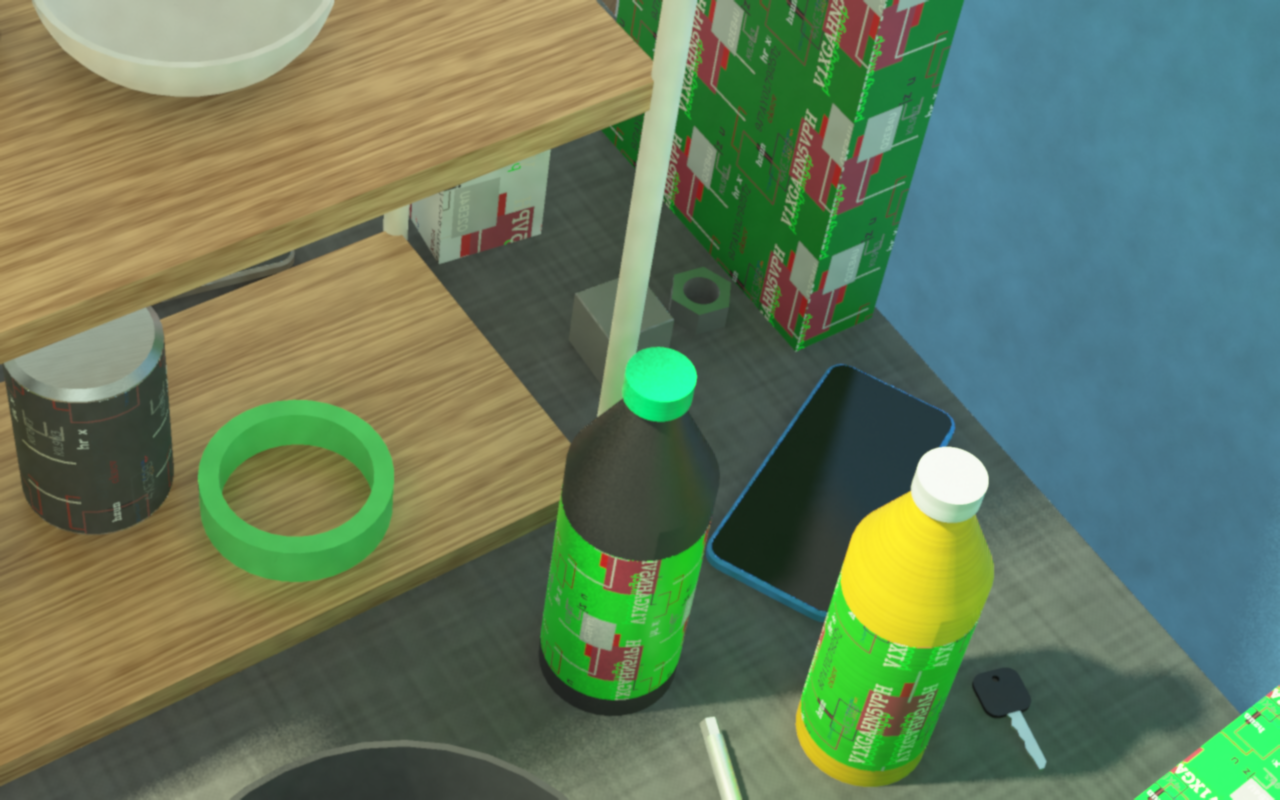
Q1. From the camera's point of view, is the bottle seen at (898, 625) or the nut seen at (702, 289) farther away?
A1. The nut

Q2. i need the depth for the phone seen at (825, 487)
A2. Approximately 1.17 m

Q3. what depth is the spot at pixel (920, 177) at
A3. Approximately 1.61 m

Q4. Camera-to-spot at pixel (724, 210) range?
A4. Approximately 1.24 m

Q5. distance from camera to the spot at pixel (526, 359)?
A5. Approximately 1.21 m

Q6. The spot at pixel (671, 679): less than 2 m from camera? Reply YES or NO.
A6. YES

Q7. distance from camera to the spot at pixel (851, 323)?
A7. Approximately 1.25 m

